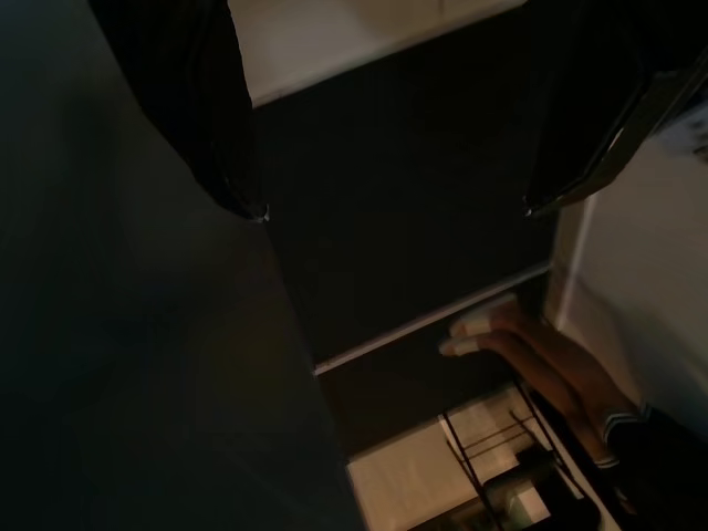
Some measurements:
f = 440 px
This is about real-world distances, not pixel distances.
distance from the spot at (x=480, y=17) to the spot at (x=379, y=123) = 27 centimetres
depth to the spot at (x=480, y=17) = 83 centimetres
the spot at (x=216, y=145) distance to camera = 8 centimetres
